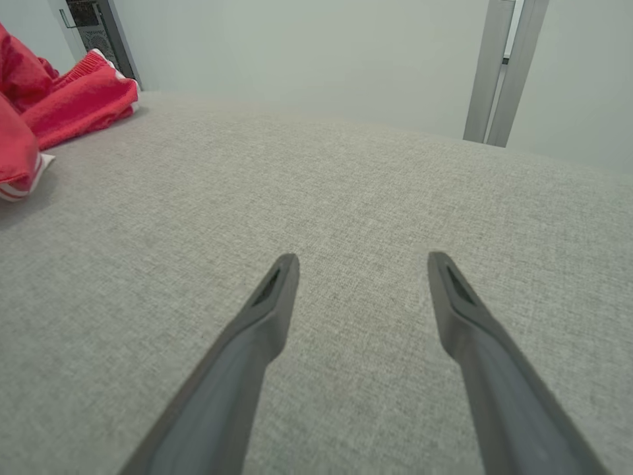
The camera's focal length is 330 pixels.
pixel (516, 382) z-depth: 0.060 meters
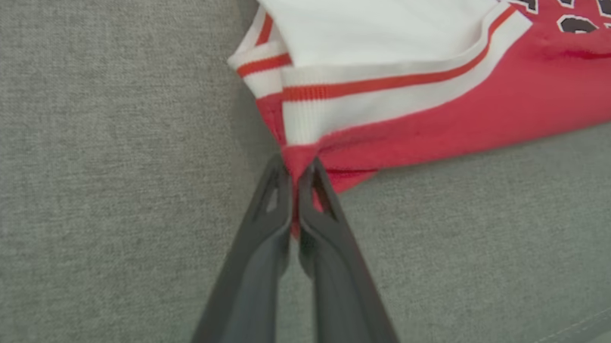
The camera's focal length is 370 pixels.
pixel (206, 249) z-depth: 0.132 meters
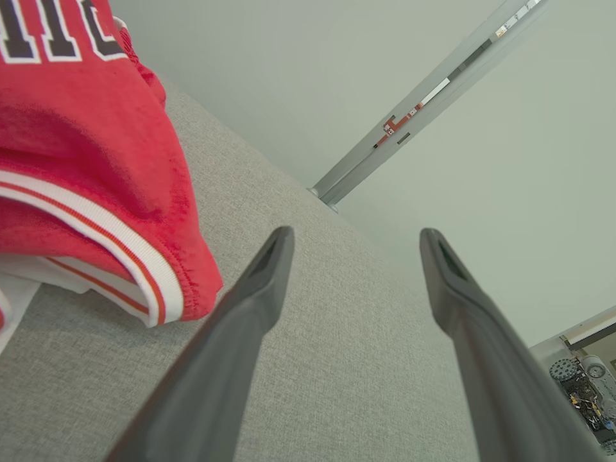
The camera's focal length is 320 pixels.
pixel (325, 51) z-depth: 0.607 meters
